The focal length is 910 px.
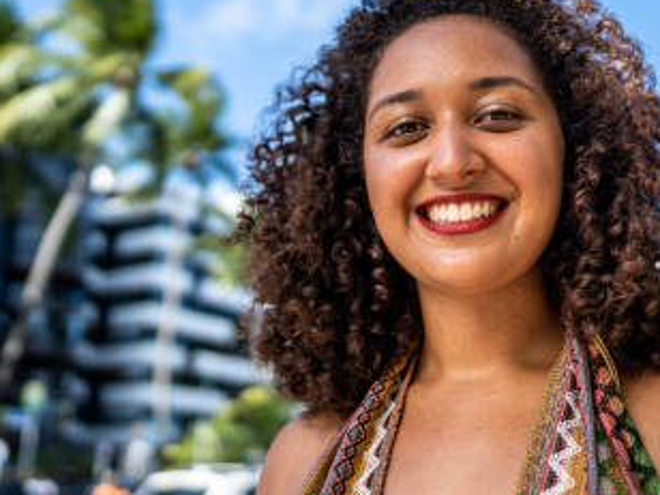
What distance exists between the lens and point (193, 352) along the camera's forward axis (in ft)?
197

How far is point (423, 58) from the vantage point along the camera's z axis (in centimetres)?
151

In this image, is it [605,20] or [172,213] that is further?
[172,213]

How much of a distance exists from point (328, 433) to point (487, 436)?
365 millimetres

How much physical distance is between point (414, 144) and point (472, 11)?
30cm

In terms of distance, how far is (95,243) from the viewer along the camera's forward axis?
59.5 metres

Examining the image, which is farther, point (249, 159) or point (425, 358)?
point (249, 159)

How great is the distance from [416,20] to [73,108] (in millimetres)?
24420

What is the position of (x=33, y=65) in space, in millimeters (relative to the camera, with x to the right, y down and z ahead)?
(-7600, -4703, 24270)

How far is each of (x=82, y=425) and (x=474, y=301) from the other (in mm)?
56131

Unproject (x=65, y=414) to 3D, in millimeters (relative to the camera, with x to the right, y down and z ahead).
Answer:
(-13030, 8276, 46752)

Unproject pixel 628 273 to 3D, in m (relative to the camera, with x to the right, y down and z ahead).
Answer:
(0.48, 0.04, 1.43)

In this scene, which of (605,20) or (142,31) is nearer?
(605,20)

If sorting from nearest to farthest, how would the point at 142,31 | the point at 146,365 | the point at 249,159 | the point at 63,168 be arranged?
the point at 249,159 → the point at 142,31 → the point at 63,168 → the point at 146,365

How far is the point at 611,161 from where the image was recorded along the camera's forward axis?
1602 mm

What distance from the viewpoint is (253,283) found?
2.01 metres

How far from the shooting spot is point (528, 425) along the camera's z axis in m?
1.39

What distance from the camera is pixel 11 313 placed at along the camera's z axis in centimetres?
4735

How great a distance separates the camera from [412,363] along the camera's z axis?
1.70 m

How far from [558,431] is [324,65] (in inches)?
39.1

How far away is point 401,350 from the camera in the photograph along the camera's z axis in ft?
5.70

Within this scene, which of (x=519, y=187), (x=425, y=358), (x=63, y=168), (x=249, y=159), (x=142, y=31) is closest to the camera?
(x=519, y=187)

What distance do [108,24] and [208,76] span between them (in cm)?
298
